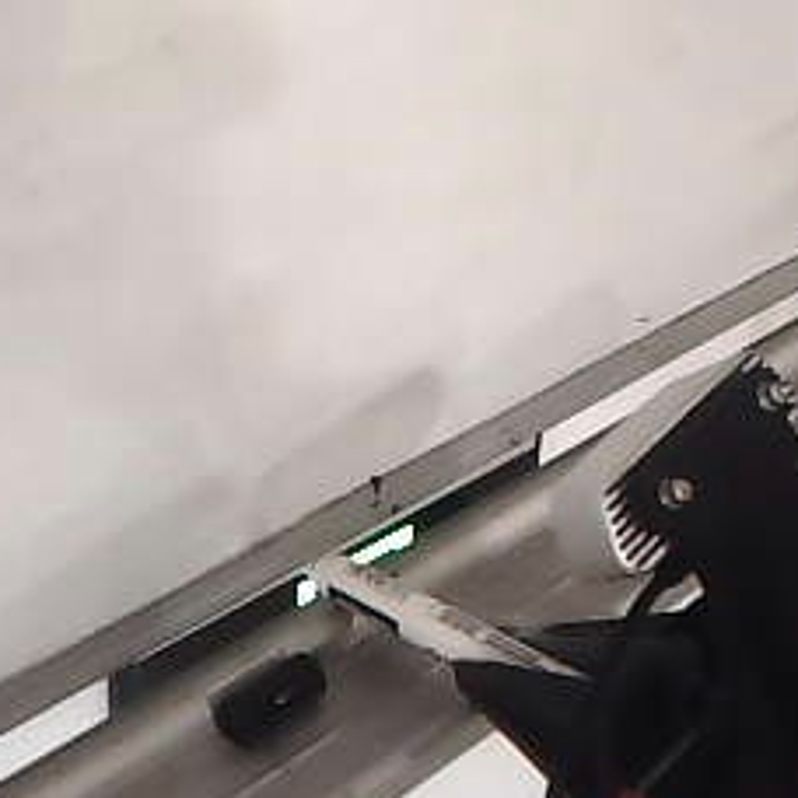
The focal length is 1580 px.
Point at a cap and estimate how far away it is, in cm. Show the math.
Pixel: (267, 694)
Endpoints: (217, 733), (325, 667)
Size in pixels = sqrt((325 - 217)^2 + (733 - 667)^2) = 127 px
Real size ≈ 3.8 cm
Distance = focal length * real size / size in pixels = 1580 * 3.8 / 127 = 47.3 cm
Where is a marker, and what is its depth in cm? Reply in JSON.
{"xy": [411, 614], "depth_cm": 47.4}
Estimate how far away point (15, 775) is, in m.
0.440
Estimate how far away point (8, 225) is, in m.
0.353
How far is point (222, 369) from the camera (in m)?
0.426
